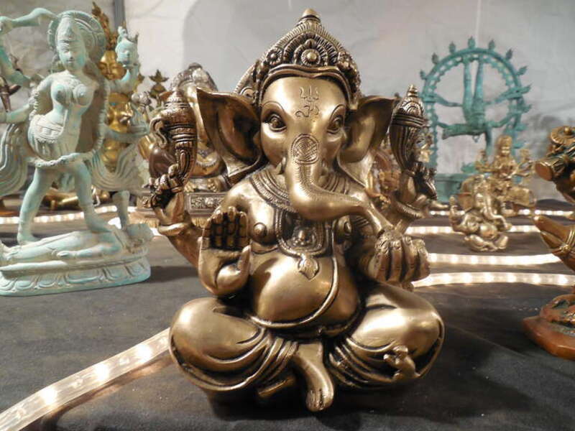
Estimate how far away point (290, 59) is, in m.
0.21
